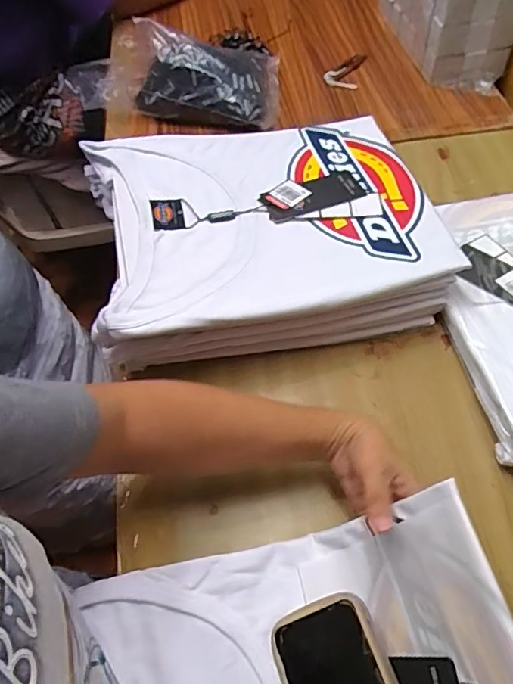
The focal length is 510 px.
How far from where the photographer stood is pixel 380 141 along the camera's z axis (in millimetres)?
600

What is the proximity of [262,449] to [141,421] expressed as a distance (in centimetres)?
9.8

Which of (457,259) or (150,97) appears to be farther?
(150,97)

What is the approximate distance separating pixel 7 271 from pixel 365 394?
576 mm

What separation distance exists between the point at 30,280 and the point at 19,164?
19.19 inches

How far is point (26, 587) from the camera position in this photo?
242 mm

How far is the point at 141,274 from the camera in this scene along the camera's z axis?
46.3 centimetres

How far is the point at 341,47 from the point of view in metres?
1.140

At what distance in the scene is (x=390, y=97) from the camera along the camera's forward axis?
0.855 metres

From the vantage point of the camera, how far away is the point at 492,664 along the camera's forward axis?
28.7cm

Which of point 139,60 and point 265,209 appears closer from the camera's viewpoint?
point 265,209

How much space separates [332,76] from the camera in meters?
0.837

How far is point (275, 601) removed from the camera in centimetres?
39.4

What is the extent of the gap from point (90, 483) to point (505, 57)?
1.035m

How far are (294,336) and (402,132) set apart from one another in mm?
423

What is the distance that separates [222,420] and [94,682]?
0.184 metres

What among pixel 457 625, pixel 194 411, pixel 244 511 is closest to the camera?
pixel 457 625

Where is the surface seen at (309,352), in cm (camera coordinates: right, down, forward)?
(5.6, 1.1, 52.8)

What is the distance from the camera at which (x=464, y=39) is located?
0.762 m

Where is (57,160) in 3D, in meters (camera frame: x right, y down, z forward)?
(-0.447, -0.409, 1.139)

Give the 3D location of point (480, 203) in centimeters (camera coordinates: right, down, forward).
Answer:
(27.4, -17.0, 61.9)

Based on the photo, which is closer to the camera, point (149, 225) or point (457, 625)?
point (457, 625)

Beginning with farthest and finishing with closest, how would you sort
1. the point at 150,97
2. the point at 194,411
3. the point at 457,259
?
1. the point at 150,97
2. the point at 457,259
3. the point at 194,411
